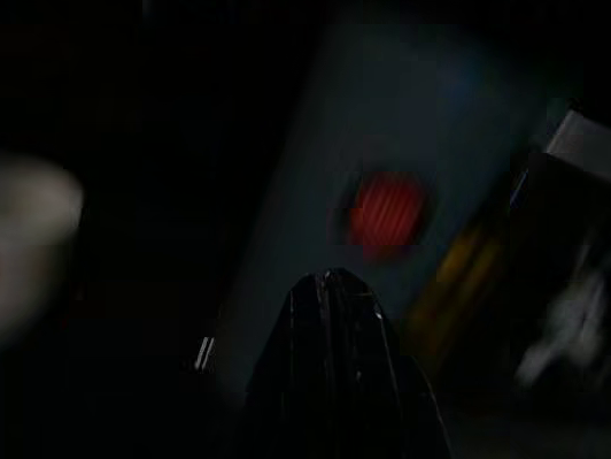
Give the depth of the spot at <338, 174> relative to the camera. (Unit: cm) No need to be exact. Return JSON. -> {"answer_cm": 22}
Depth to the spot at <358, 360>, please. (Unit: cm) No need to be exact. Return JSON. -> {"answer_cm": 7}
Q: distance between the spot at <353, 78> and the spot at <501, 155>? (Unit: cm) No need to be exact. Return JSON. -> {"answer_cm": 8}
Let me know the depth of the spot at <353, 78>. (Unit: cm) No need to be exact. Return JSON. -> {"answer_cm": 21}
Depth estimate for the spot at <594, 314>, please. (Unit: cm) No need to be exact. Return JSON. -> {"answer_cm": 43}
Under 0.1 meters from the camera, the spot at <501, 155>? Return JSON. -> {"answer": false}
